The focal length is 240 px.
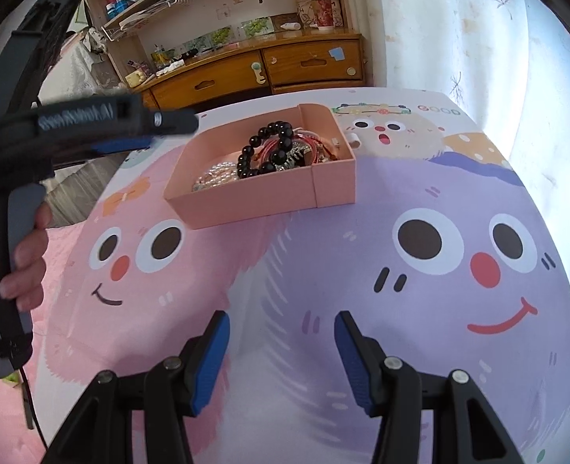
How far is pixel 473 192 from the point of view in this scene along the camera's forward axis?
0.197 metres

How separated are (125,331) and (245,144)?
0.260 m

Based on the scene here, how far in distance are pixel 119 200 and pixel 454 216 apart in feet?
1.460

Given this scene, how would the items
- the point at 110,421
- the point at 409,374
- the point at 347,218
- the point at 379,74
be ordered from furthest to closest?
the point at 379,74, the point at 347,218, the point at 409,374, the point at 110,421

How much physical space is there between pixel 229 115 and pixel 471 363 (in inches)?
19.19

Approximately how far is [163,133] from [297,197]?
12.4cm

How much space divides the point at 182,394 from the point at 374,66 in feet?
2.656

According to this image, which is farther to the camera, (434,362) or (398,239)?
(398,239)

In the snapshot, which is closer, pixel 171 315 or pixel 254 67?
pixel 171 315

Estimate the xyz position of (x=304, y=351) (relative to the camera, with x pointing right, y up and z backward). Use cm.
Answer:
(1.3, -7.9, -14.6)

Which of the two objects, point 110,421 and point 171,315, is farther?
point 171,315

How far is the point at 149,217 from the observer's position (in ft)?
0.891

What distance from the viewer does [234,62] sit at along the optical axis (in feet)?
2.317

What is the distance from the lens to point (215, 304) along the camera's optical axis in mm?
181

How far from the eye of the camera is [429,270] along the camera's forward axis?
16.1cm

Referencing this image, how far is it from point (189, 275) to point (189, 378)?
5.81 inches

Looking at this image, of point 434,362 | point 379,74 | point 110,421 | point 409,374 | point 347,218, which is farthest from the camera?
point 379,74

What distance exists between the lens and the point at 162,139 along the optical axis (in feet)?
1.390

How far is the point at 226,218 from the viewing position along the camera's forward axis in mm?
227

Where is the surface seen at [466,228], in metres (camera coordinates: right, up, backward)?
(0.165, 0.008, -0.175)

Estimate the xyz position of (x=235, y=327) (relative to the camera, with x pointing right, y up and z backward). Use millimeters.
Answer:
(-37, -70, -167)

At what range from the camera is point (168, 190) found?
21.9 cm

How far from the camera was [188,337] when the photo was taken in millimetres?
167
